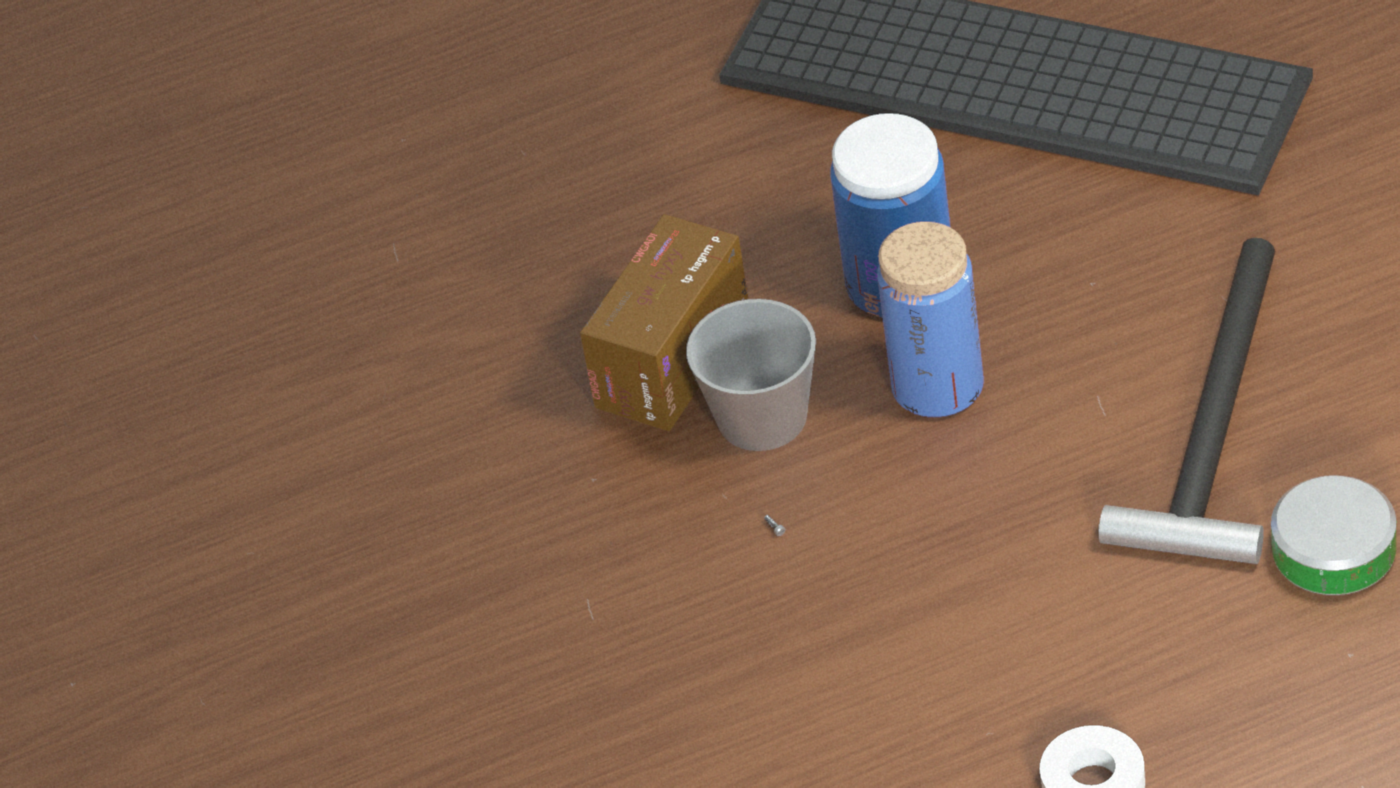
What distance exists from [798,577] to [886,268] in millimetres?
224

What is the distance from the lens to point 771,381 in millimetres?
3412

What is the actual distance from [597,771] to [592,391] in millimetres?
334

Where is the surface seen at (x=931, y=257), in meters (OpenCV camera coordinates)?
(0.161, -0.095, 3.288)

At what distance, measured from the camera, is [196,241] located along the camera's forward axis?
11.771ft

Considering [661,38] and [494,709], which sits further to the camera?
[661,38]

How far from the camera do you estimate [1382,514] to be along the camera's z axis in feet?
10.57

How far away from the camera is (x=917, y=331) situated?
330.7 cm

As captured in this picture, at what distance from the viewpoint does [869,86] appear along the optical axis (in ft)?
11.79

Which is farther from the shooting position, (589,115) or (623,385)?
(589,115)

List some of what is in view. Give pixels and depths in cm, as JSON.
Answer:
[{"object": "hammer", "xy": [1206, 439], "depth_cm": 330.0}]

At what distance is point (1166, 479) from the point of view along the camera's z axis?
10.871 ft

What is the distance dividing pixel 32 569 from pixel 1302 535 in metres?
0.91

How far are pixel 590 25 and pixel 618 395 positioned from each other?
421mm

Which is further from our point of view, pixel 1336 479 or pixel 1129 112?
pixel 1129 112

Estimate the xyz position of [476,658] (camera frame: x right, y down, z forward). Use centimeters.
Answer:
(-15.5, 18.4, 327.6)

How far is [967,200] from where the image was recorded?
352.2 centimetres

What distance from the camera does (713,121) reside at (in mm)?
3611
